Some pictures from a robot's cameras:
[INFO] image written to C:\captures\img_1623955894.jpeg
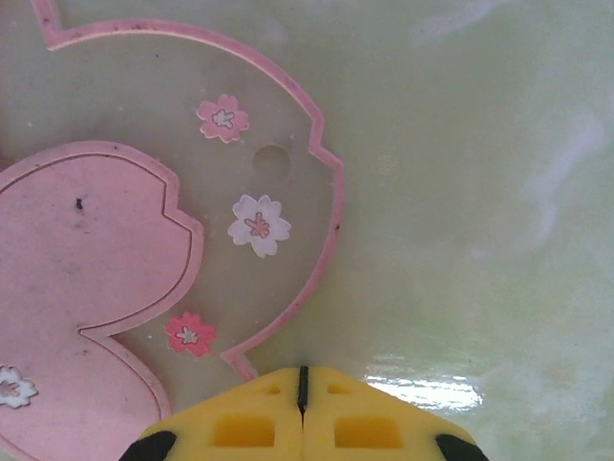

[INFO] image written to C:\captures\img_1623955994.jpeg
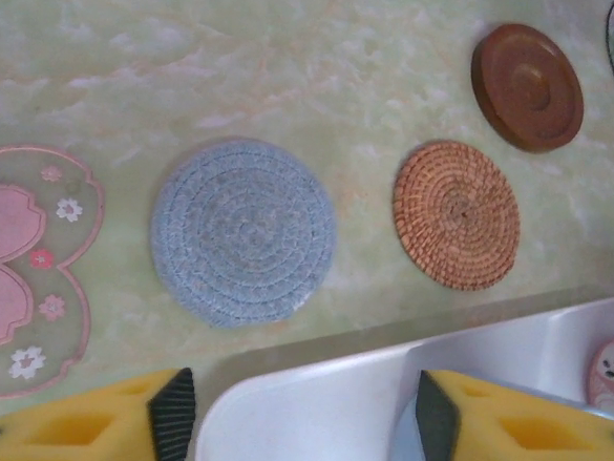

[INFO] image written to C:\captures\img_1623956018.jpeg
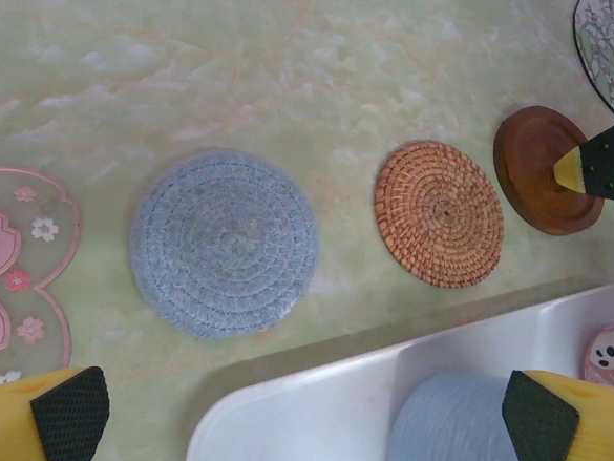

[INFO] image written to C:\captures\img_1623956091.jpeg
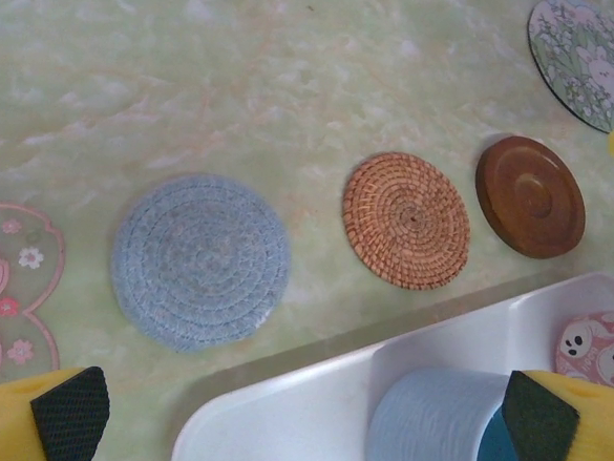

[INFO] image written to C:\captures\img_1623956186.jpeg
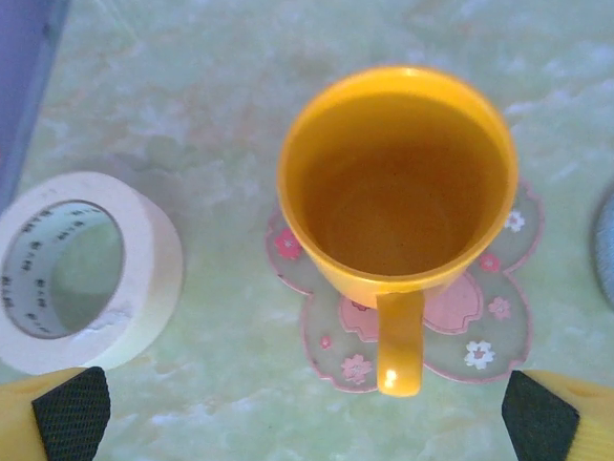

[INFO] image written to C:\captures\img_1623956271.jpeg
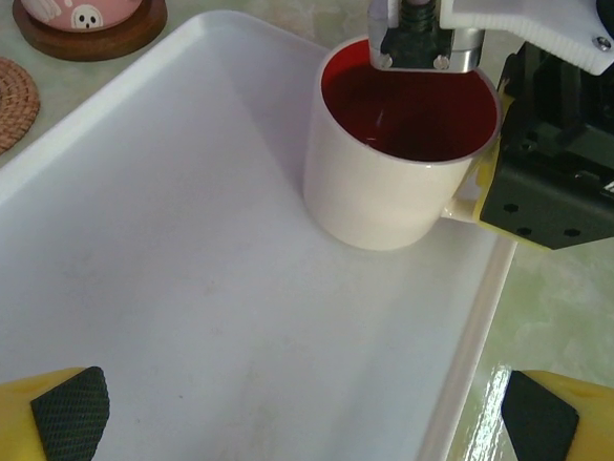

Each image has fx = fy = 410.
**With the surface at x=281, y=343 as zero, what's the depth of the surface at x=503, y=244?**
3.6 cm

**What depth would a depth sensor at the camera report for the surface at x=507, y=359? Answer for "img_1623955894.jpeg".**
9.6 cm

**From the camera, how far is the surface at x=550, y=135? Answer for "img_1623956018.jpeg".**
34.4 cm

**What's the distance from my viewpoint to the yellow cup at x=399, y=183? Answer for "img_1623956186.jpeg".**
23.7 cm

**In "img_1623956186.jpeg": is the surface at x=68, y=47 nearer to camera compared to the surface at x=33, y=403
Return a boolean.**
false

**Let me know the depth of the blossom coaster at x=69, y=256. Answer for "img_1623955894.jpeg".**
7.6 cm

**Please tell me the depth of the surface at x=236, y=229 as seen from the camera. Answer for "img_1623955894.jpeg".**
7.8 cm

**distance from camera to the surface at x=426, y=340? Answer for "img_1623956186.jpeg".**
21.6 cm

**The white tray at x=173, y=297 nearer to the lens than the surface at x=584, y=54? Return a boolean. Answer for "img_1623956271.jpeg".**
false

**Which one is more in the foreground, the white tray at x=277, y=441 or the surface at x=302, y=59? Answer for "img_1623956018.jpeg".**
the white tray at x=277, y=441

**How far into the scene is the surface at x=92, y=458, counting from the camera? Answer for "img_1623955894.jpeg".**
9.0 cm

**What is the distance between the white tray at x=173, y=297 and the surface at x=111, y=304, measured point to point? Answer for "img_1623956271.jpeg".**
3.1 cm

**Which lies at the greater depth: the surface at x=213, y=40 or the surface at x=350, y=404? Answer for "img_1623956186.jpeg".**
the surface at x=213, y=40

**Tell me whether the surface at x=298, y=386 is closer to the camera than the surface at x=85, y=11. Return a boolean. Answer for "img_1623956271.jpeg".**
true

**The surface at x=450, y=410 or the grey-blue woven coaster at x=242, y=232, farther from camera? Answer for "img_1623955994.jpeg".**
the grey-blue woven coaster at x=242, y=232

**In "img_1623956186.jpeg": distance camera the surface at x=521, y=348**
20.8 cm

